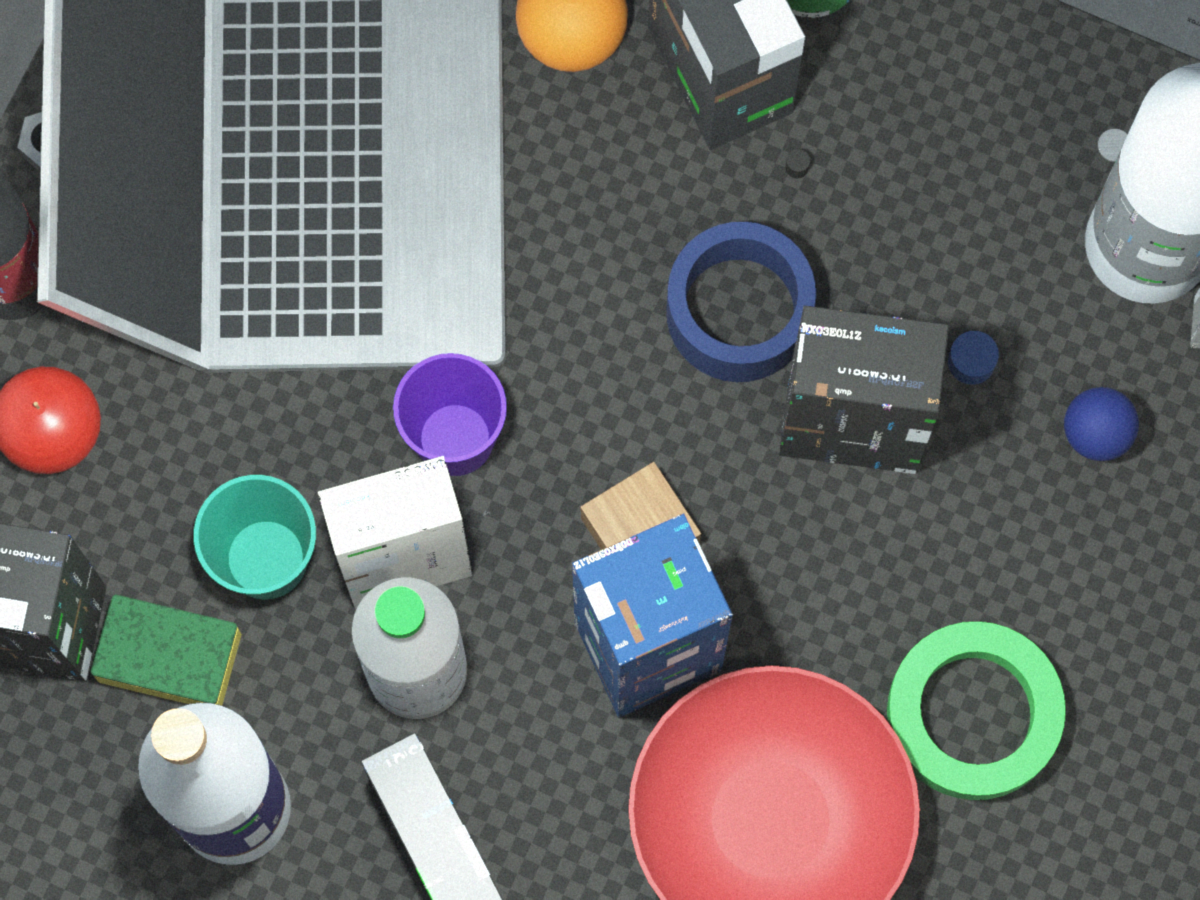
The cap at <797, 164> appears at a camera distance of 7.5 feet.
From the lens, the cup at <255, 536> is about 7.4 feet away.
From the bowl at <773, 793> to the cap at <797, 164> it is 1.4 feet.
Measured from the camera, the bowl at <773, 793> is 7.2 feet away.
The camera sees point <248, 270> at a depth of 7.5 feet.
Measured from the camera, point <26, 667> is 7.3 feet away.
Seen from the camera, point <1172, 133> lies at a depth of 6.7 feet.
